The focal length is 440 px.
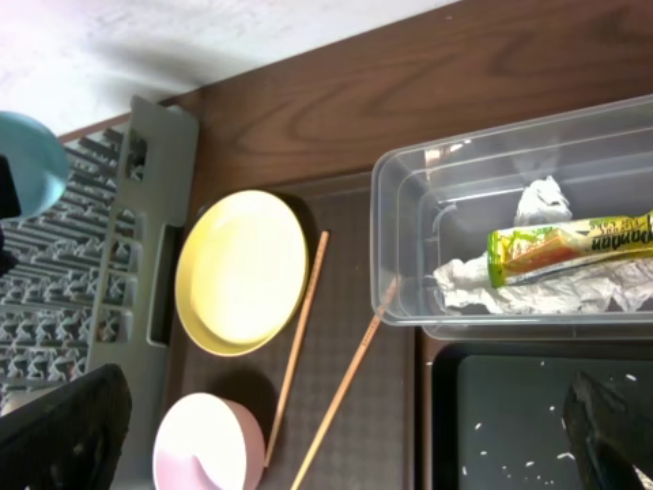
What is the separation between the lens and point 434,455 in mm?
355

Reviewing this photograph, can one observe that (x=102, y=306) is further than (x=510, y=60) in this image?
Yes

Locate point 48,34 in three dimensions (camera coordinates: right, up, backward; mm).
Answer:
(-348, 263, -559)

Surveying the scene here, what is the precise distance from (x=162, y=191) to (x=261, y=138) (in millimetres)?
143

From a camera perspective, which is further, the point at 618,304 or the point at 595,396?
the point at 618,304

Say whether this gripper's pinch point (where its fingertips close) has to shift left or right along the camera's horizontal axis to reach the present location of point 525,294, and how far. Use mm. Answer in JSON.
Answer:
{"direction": "right", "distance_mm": 151}

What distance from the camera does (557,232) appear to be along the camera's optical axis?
0.326 meters

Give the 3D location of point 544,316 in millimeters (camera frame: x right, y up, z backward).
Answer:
(152, -50, -301)

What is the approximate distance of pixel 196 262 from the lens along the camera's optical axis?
1.798 feet

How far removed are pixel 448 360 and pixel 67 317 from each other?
54.1cm

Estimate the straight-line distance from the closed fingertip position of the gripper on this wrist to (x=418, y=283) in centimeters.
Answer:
28.4

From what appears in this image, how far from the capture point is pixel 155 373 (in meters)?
0.525

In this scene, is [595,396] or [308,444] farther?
[308,444]

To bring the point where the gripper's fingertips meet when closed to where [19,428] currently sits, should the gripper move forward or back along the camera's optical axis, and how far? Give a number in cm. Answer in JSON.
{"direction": "back", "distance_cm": 2.7}

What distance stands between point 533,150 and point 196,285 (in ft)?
1.307

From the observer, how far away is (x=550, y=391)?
33.2 centimetres

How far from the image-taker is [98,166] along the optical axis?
24.26 inches

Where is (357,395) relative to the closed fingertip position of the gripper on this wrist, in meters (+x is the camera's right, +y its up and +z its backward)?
(0.026, -0.105, -0.314)

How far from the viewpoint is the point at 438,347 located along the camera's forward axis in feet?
1.249

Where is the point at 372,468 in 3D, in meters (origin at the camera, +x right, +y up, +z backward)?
(0.040, -0.196, -0.385)

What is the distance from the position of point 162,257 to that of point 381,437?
339 millimetres

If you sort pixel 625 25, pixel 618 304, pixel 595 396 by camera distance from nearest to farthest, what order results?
1. pixel 595 396
2. pixel 618 304
3. pixel 625 25

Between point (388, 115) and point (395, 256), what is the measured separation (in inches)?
7.87

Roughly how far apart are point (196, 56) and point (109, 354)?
15.12 inches

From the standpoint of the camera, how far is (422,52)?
0.467 meters

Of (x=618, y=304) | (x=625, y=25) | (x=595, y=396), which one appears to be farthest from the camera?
(x=625, y=25)

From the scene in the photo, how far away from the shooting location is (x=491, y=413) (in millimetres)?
349
